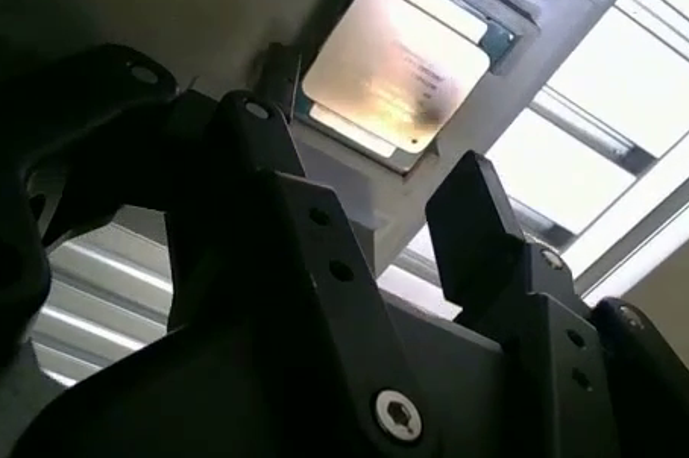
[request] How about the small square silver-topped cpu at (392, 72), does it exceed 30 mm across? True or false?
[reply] true
